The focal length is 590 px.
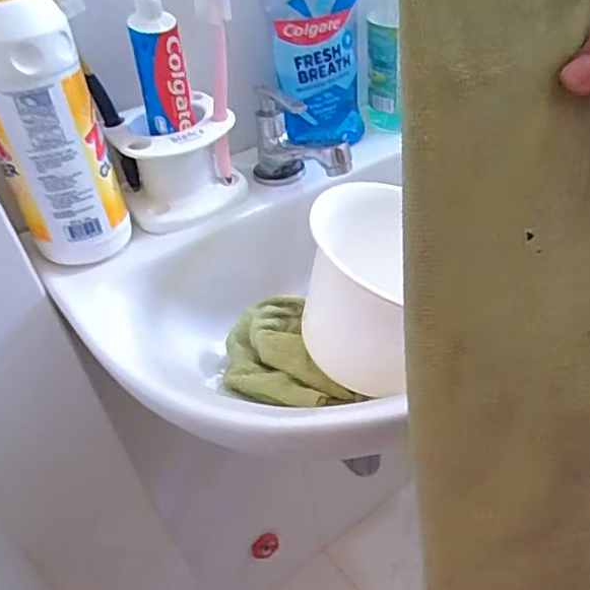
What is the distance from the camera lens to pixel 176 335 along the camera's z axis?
0.54 meters

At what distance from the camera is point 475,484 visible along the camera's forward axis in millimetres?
262

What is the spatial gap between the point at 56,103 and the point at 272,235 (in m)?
0.22

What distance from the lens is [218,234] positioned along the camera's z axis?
553 millimetres

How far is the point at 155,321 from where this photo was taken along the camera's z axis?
0.52 m

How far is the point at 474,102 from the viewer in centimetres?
21.2

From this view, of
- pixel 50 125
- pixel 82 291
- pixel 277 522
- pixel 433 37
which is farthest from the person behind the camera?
pixel 277 522

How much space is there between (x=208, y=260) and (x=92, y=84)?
0.552ft

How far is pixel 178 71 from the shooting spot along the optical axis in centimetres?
46.7

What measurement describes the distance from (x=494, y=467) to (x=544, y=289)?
0.09 m

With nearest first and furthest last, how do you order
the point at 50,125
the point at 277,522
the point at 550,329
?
the point at 550,329 < the point at 50,125 < the point at 277,522

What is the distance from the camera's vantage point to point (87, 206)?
0.47 meters

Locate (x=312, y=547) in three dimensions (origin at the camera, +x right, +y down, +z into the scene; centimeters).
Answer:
(3.7, 48.9, 113.0)

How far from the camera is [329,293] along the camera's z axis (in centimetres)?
44.3

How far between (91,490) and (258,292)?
25.4 cm

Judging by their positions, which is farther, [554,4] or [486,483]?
[486,483]

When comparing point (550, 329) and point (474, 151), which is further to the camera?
point (550, 329)

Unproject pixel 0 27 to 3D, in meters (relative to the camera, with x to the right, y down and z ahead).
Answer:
(-0.177, -0.163, 0.394)

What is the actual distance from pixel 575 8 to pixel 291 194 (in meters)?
0.38

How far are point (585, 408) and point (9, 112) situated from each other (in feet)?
1.30

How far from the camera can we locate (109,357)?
1.414 ft

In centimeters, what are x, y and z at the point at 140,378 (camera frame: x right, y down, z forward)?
(-10.0, 5.6, 40.8)

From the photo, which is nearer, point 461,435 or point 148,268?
point 461,435
